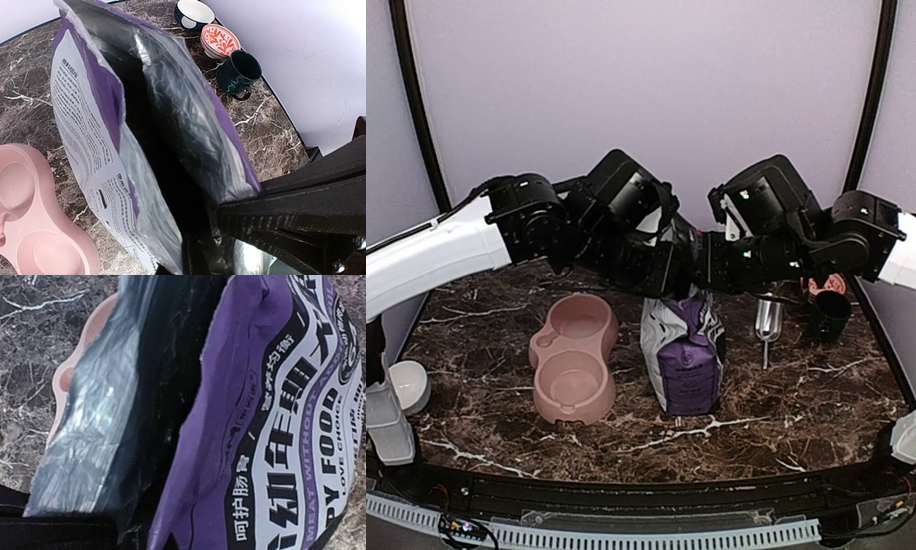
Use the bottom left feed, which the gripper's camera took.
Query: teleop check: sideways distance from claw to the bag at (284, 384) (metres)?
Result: The side offset from the fingertips to the bag at (284, 384) works out to 0.059 m to the right.
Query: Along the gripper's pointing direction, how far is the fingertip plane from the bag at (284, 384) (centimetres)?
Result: Only counting the approach direction, the bag at (284, 384) is forward of the fingertip plane by 6.2 cm.
